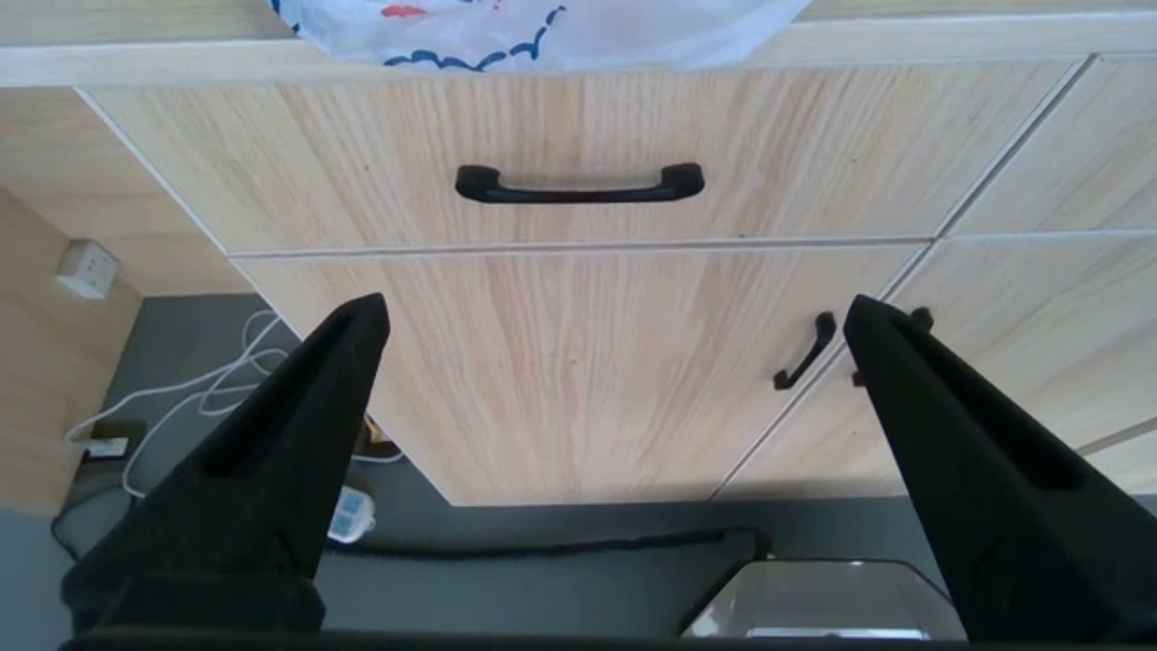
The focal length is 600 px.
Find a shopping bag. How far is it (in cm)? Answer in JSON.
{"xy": [525, 28], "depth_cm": 20.4}
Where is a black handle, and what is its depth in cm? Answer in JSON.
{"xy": [579, 196], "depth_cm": 31.2}
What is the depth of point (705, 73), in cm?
26.5
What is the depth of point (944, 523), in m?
0.094
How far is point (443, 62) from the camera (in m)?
0.216
